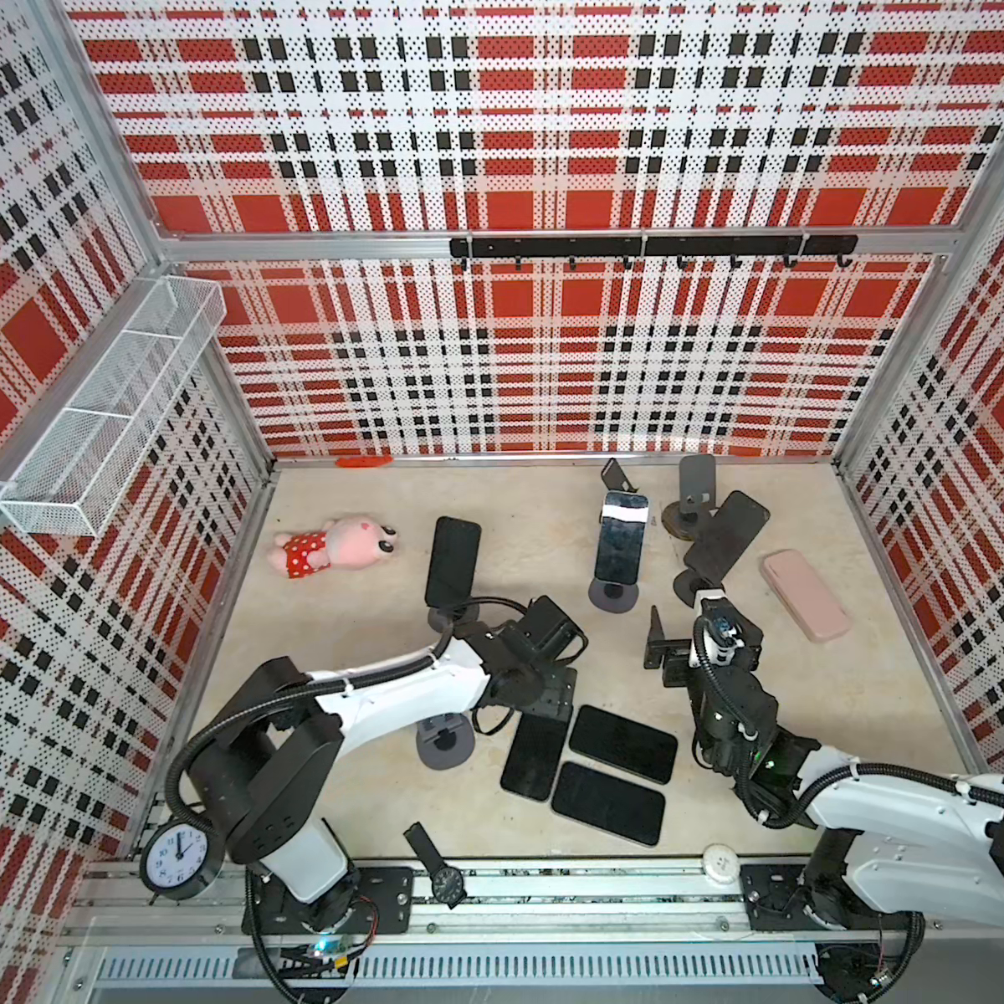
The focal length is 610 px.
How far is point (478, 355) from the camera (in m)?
1.105
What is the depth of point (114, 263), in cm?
84.2
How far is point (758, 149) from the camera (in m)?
0.831
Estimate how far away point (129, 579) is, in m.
0.864
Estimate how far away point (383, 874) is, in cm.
76.5
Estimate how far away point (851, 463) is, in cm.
123.7
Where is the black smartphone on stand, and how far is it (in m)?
(630, 809), 0.819 m
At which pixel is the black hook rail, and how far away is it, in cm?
(679, 247), 89.5 cm
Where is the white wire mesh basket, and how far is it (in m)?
(71, 481), 0.693 m
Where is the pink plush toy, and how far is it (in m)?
(349, 541), 1.001 m
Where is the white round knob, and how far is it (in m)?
(721, 863), 0.766 m
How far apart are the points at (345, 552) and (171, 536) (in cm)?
27.0
